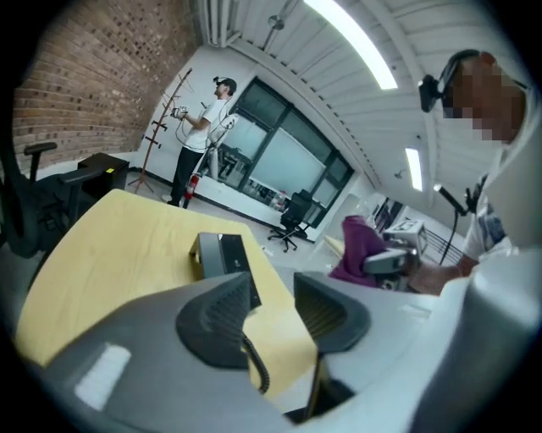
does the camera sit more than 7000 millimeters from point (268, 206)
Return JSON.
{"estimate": false}

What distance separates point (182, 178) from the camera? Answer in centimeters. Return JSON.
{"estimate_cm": 122.3}

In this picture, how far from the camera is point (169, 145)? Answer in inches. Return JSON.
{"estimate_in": 63.7}

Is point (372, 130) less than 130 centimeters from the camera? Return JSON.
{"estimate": false}

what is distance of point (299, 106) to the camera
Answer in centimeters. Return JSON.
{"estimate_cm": 218.0}

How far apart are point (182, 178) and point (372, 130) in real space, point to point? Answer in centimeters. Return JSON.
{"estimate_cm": 320.9}

